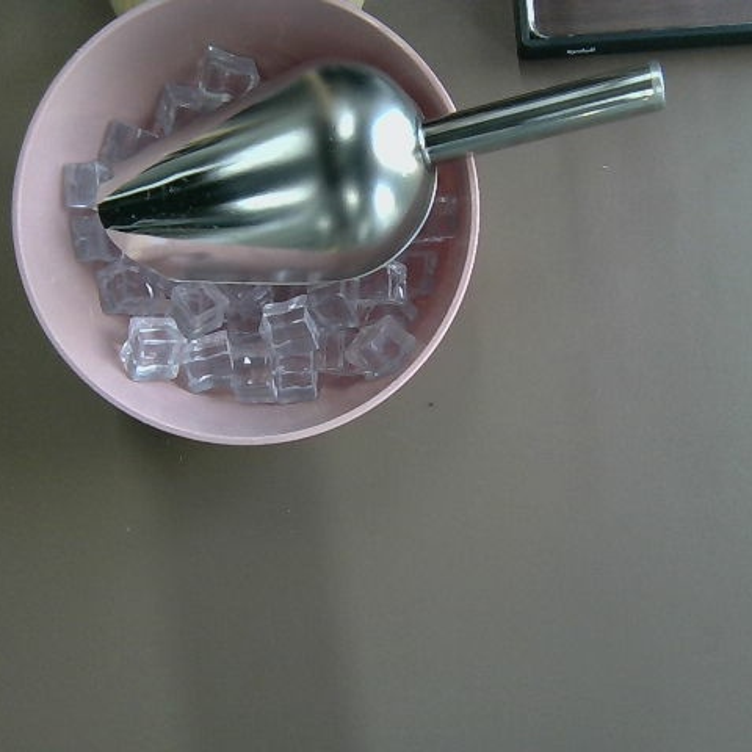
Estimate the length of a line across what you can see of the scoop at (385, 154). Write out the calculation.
True span ~ 7.4 cm
Edge pixels: (337, 62), (422, 225)
Apparent span = sqrt((422 - 337)**2 + (225 - 62)**2) = 184 px
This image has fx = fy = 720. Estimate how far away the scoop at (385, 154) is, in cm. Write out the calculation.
Distance from the camera = focal length * true span / apparent span = 720 * 7.4 / 184 = 29.0 cm
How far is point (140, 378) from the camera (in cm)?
33.4
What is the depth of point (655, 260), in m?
0.406
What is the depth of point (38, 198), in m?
0.319
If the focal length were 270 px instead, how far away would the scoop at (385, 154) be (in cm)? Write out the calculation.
Distance from the camera = focal length * true span / apparent span = 270 * 7.4 / 184 = 10.9 cm
